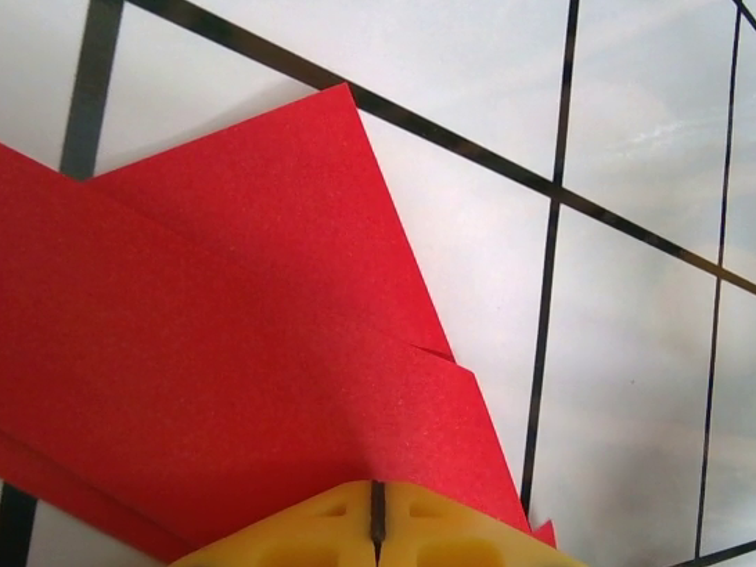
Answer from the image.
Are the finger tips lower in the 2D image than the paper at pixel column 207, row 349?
yes

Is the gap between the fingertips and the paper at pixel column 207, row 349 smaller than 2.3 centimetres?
no

